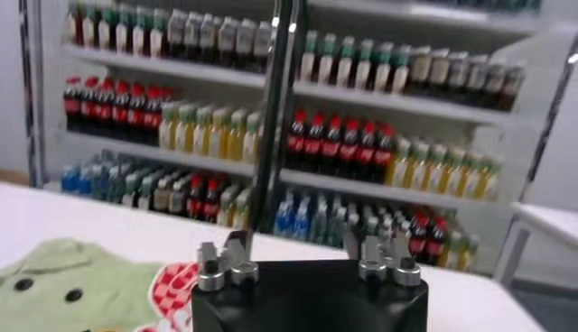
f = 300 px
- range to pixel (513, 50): 1.32 meters.
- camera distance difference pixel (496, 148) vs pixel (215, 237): 0.79 meters.
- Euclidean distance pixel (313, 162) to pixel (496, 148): 0.78 meters.
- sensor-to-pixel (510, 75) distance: 1.14 meters.
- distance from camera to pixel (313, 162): 1.25 meters.
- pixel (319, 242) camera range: 1.27 meters.
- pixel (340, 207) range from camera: 1.30 meters.
